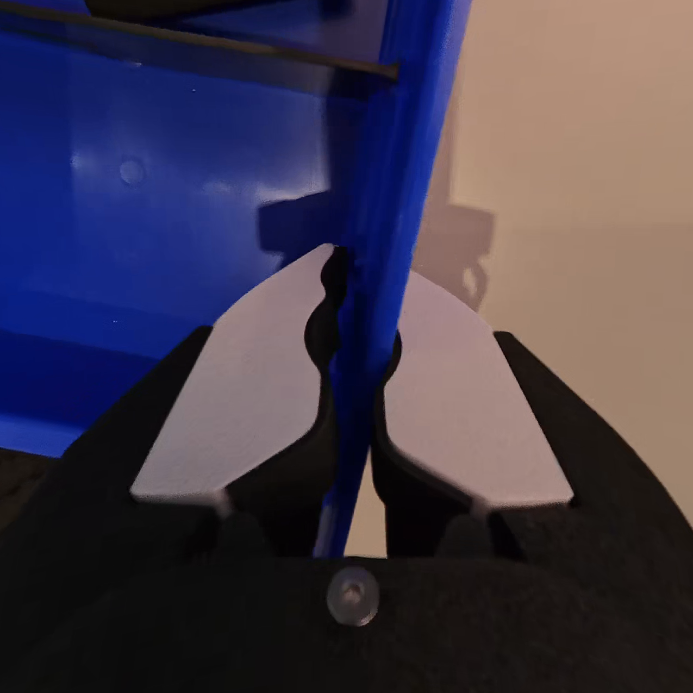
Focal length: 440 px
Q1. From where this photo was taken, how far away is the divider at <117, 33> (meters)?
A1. 0.099 meters.

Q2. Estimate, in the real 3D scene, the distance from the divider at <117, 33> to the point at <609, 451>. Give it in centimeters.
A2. 13.8 centimeters.

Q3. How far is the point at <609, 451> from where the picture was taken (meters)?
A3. 0.072 meters.

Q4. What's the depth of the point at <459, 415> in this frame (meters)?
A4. 0.077 meters.

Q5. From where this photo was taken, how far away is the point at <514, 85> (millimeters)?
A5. 149 millimeters.

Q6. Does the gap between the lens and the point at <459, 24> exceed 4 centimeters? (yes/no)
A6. Yes.

